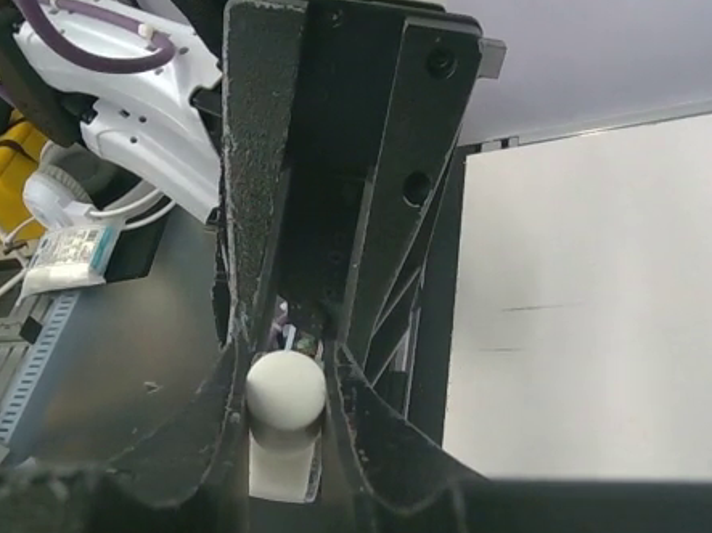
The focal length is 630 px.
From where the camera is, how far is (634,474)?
0.444 metres

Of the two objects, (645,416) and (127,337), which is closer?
(645,416)

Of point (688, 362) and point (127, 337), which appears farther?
point (127, 337)

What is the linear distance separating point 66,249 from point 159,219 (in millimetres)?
123

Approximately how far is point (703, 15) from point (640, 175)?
16.7 centimetres

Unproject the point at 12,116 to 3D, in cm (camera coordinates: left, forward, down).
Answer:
(126.2, 219.5, -55.3)

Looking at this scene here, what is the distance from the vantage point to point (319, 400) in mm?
113

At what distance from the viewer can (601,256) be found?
566 mm

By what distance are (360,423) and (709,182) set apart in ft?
1.891

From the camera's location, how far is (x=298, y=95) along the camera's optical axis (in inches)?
7.17

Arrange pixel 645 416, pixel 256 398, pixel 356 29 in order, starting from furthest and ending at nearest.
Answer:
pixel 645 416 → pixel 356 29 → pixel 256 398

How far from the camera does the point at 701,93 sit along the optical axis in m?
0.691

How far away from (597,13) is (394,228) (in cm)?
57.2

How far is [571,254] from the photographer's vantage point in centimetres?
57.7

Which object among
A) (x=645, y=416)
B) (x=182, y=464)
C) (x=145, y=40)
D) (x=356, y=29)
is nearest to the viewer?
(x=182, y=464)

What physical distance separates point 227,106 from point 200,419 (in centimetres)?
9.9

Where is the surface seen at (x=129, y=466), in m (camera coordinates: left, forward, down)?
(0.028, 0.074, 0.025)

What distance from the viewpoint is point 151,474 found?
0.073 meters

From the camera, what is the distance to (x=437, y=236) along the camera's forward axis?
0.648 m

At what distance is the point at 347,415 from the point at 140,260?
71.7 centimetres

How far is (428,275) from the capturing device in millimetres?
621

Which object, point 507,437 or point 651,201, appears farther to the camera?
point 651,201

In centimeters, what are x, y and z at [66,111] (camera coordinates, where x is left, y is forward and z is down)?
(22.0, 46.0, -11.8)
